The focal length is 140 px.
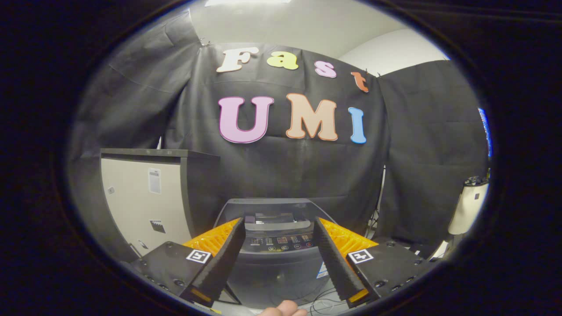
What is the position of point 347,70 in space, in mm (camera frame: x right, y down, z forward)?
(520, -895, 862)

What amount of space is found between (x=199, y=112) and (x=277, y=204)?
26.84 inches

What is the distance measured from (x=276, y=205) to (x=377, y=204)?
3.182ft

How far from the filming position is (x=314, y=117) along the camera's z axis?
75.8 cm

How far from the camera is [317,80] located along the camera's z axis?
2.596 feet

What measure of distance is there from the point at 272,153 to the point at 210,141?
1.136 feet

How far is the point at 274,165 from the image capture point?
2.447 ft

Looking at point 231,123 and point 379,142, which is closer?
point 231,123

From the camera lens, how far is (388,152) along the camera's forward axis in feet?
3.046

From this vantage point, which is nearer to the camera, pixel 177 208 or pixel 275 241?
pixel 177 208

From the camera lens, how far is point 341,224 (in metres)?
0.857

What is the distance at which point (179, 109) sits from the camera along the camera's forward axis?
1.878 ft

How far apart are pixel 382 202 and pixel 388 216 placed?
6.65 inches

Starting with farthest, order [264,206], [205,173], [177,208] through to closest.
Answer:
[264,206] > [205,173] > [177,208]

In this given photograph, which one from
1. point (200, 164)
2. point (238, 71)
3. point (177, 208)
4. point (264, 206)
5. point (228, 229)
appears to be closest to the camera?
point (228, 229)

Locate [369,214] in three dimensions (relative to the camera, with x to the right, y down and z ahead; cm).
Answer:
(66.9, 46.1, 92.6)

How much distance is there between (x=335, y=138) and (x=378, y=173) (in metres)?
0.483

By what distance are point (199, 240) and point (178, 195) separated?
7.64 inches

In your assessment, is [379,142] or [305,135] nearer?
[305,135]

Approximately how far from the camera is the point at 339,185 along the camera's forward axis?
0.827 metres

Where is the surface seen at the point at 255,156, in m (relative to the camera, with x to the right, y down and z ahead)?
(-0.147, -0.041, 0.727)

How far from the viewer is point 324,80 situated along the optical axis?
2.639ft

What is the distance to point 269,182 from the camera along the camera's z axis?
0.746m
